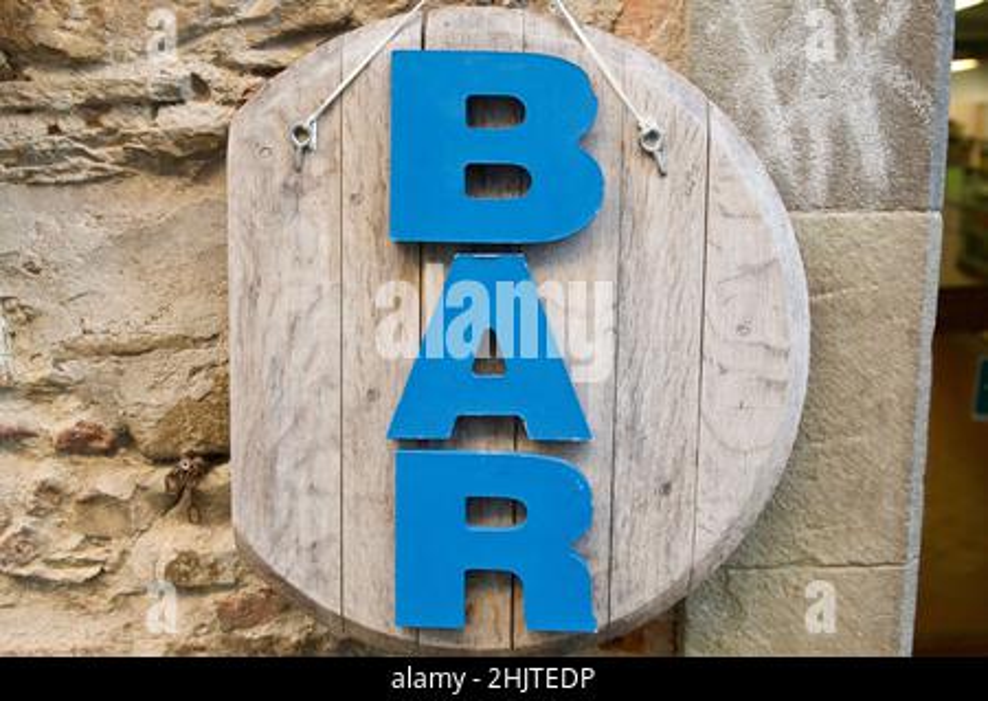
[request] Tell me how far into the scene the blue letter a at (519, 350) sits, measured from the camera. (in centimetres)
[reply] Around 129.1 cm
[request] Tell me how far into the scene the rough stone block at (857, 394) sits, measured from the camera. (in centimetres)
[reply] Around 142.3 cm
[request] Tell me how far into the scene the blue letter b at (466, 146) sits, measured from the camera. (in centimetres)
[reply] Around 126.7 cm
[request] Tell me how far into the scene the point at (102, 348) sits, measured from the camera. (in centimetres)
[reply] Around 144.8 cm
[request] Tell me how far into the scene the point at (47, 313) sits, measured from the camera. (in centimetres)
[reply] Around 144.4 cm
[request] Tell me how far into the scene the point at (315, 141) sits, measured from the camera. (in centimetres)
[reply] Around 129.7 cm
